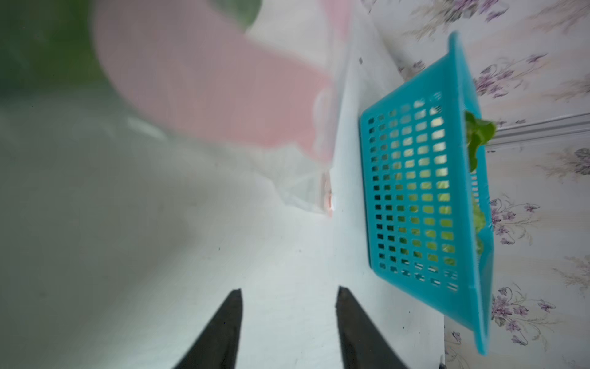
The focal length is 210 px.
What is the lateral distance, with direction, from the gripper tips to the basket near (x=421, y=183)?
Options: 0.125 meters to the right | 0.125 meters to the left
0.125 meters to the right
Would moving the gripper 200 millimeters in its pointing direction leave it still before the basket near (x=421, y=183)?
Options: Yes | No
No
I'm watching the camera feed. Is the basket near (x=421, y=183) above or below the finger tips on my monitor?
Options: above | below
above
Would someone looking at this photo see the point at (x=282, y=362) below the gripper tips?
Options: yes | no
yes
